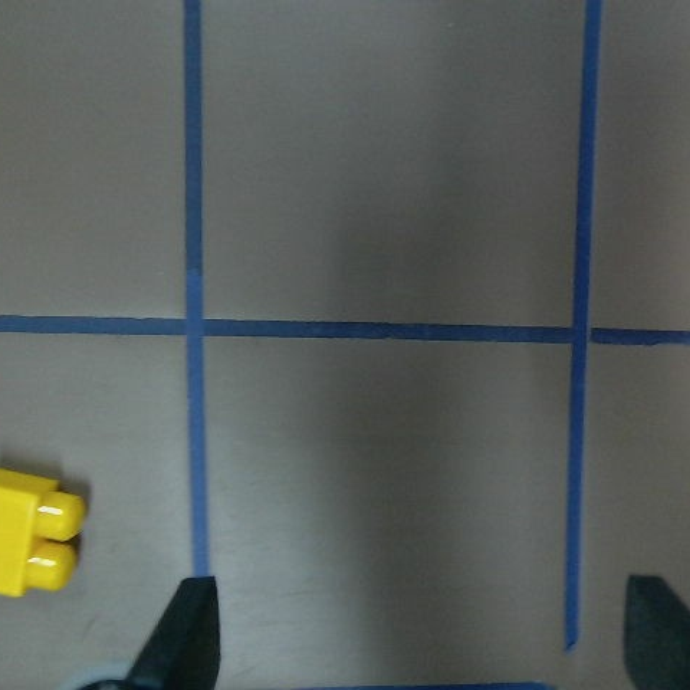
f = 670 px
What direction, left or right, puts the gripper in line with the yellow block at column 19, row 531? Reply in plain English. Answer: Relative to my fingers, the yellow block at column 19, row 531 is on my left.
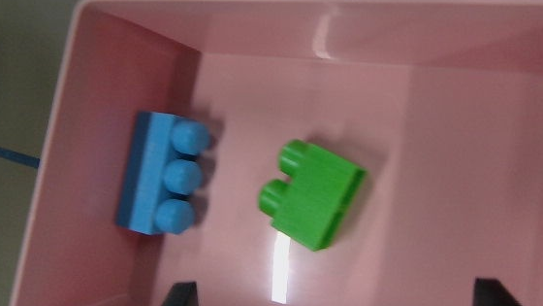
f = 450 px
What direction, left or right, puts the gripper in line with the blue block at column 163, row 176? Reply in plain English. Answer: Relative to my fingers, the blue block at column 163, row 176 is on my left.
